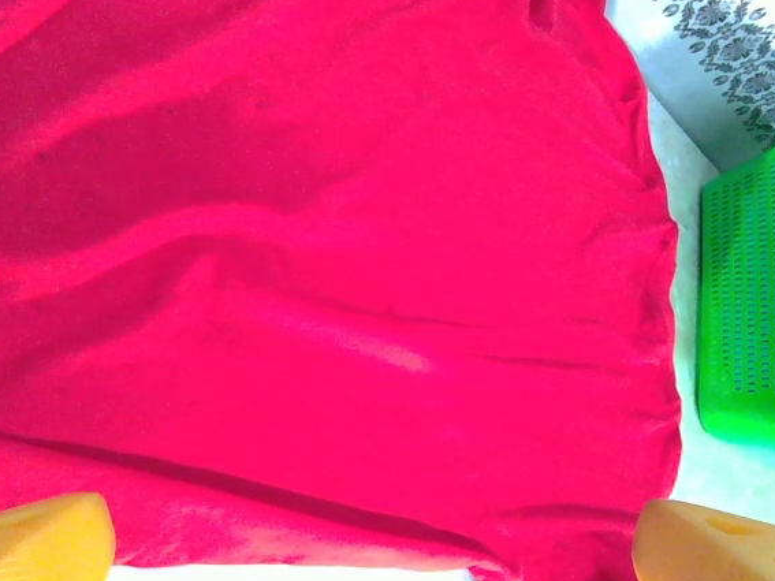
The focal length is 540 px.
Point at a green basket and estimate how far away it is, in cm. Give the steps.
Location: (746, 324)
Endpoints: (755, 157), (755, 446)
Span in pixels = 446 - 157 = 289 px
Actual span ≈ 30.3 cm
Distance from the camera = focal length * actual span / span in pixels = 540 * 30.3 / 289 = 56.6 cm
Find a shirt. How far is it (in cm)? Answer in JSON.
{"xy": [309, 269], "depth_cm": 28.7}
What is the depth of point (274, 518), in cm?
25.5
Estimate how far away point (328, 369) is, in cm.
28.6
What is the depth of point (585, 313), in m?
0.44
